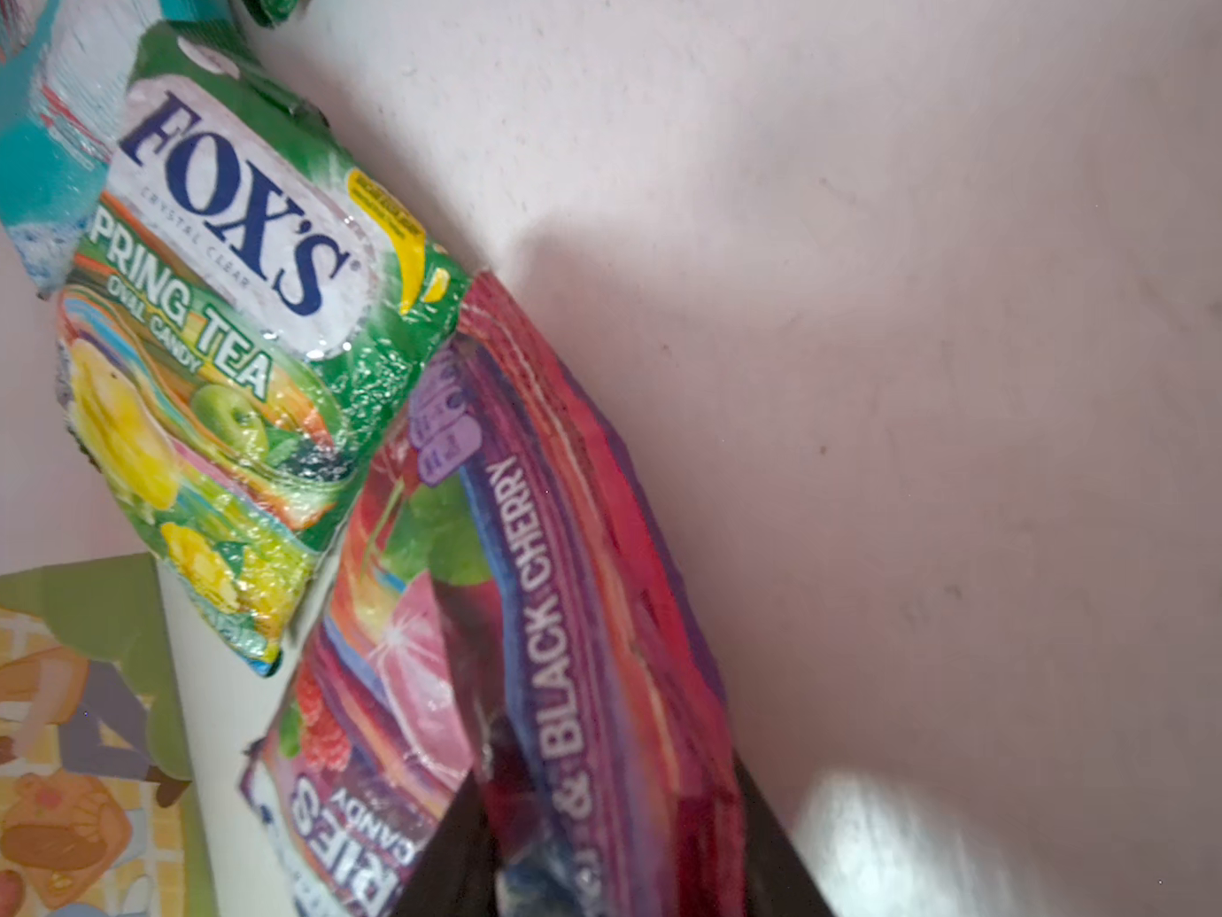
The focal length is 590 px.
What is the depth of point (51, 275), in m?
0.250
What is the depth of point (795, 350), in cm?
10.2
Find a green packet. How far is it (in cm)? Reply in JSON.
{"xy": [260, 296], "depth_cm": 15.1}
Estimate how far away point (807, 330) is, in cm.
10.1
